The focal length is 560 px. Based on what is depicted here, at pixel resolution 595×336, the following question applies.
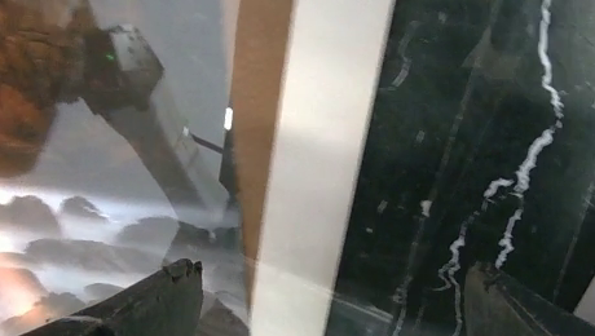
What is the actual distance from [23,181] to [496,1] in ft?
0.54

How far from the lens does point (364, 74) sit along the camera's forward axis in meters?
0.15

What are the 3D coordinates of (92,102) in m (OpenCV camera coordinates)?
(-0.063, -0.020, 0.183)

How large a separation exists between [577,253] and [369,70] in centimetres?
7.3

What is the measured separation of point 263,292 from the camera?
177 millimetres

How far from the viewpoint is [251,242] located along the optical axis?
173mm

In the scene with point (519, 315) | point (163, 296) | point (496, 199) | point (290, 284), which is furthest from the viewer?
point (290, 284)

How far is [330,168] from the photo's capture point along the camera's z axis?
0.16 m

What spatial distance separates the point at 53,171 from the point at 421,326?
13.1 centimetres

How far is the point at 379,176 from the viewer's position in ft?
0.51

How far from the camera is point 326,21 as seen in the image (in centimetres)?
14.7

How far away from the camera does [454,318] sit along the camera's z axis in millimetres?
158

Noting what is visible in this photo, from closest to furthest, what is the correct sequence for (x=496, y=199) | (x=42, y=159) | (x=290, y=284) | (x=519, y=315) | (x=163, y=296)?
(x=519, y=315) < (x=163, y=296) < (x=496, y=199) < (x=290, y=284) < (x=42, y=159)

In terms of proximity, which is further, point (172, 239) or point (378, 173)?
point (172, 239)

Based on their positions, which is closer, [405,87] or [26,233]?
[405,87]

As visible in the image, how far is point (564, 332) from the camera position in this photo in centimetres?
8.7

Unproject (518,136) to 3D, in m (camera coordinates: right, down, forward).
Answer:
(0.056, -0.008, 0.138)

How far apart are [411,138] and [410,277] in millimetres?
41

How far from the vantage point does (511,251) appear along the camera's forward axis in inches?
5.76

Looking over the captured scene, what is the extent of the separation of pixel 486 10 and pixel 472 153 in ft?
0.12

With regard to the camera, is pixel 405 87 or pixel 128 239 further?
pixel 128 239

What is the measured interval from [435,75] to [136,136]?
93mm

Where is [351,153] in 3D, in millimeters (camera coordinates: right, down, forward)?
(15, -4, 153)
